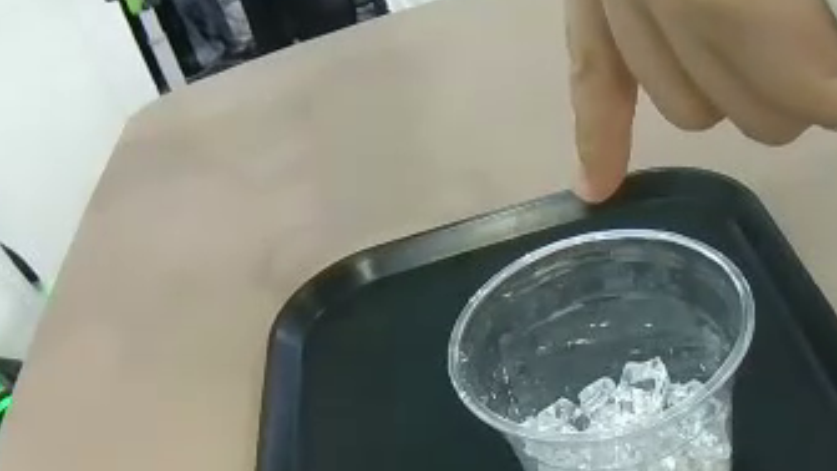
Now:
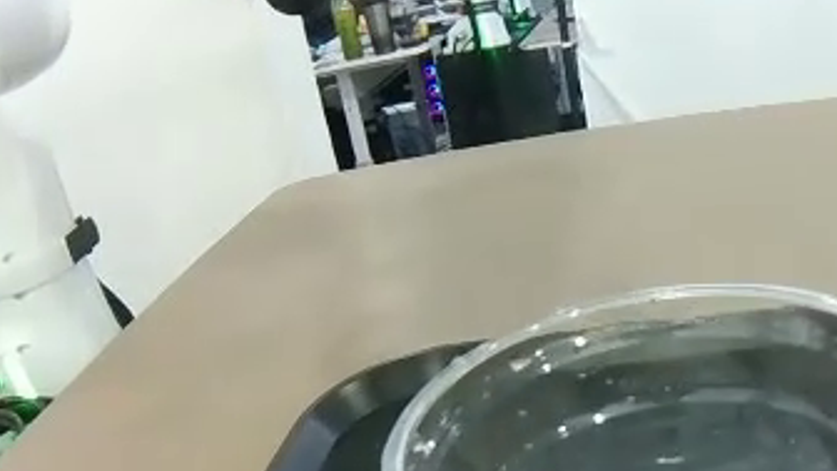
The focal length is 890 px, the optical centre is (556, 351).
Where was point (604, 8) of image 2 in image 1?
out of view
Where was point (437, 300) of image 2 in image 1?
[332, 204]
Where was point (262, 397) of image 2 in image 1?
[220, 319]
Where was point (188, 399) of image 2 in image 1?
[154, 335]
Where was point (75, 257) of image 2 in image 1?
out of view
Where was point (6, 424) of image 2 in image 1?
out of view
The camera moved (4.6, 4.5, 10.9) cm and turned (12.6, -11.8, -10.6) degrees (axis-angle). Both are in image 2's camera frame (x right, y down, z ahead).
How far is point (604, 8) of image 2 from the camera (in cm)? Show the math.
Same point in image 1: out of view, so can't triangulate
Estimated depth ≈ 219.8 cm
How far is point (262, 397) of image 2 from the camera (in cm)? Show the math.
Same point in image 1: (220, 319)
Lens distortion: too large to triangulate
Estimated depth ≈ 41.4 cm
